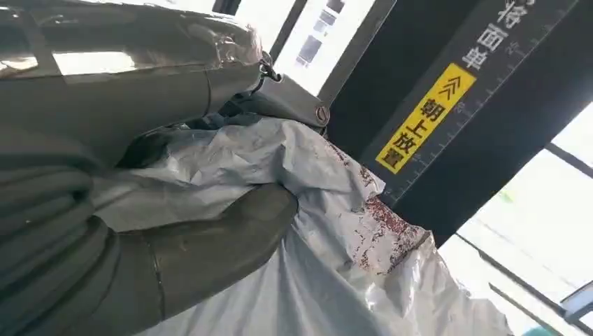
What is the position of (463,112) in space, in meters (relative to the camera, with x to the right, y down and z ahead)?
(0.121, -0.042, 0.223)

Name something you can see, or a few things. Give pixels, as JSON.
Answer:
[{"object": "grey wrap", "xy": [336, 232]}]

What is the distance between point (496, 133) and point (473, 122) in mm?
17

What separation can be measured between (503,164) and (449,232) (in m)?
0.067

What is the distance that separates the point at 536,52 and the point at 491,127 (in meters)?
0.055

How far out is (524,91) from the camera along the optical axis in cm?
20.5

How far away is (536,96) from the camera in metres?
0.203

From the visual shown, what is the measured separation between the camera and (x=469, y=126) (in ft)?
0.732

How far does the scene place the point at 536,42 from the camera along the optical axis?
198 millimetres

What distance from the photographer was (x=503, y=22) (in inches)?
8.01

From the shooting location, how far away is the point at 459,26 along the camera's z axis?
0.215 metres

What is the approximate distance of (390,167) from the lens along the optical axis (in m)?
0.253

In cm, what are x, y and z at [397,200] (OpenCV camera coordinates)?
(8.2, 2.8, 25.5)

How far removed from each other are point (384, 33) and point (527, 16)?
0.094 metres

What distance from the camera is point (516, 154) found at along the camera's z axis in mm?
214
